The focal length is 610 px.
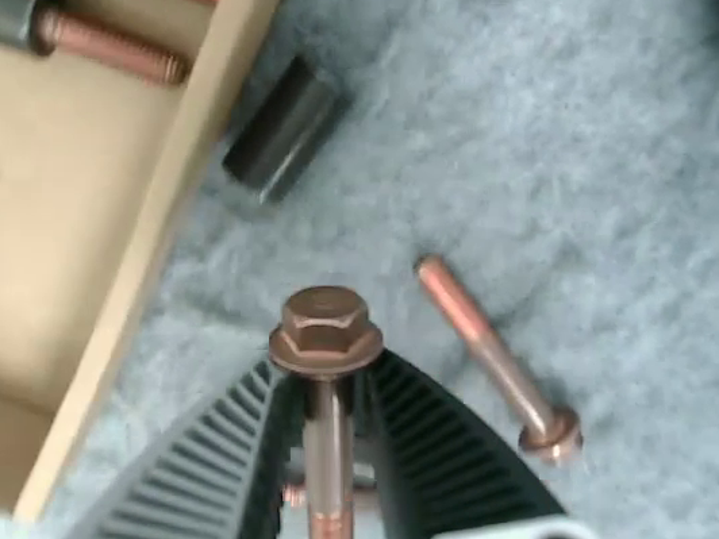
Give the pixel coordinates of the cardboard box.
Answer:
(166,231)

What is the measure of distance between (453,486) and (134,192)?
0.130 m

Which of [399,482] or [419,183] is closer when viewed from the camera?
[399,482]

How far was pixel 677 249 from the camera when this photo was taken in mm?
175

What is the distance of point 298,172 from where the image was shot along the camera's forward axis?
15.9 centimetres

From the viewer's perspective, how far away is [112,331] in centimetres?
14.2

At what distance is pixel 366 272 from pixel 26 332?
109 mm

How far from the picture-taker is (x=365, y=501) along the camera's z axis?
0.205 metres

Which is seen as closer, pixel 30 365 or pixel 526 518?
pixel 526 518

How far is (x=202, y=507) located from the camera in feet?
0.279

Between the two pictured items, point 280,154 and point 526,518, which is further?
point 280,154

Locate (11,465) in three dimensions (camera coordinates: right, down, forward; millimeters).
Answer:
(-103, 58, 182)

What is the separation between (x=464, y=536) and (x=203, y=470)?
0.040 m

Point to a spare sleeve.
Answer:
(281, 131)

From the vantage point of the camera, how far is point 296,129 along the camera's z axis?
151mm

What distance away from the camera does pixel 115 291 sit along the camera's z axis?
0.140m

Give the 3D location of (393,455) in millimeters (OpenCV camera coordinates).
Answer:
(6, 30, 96)

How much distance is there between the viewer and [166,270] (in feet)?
0.596

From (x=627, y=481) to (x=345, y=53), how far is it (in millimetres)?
165

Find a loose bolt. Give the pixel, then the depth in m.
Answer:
[485,351], 0.182 m
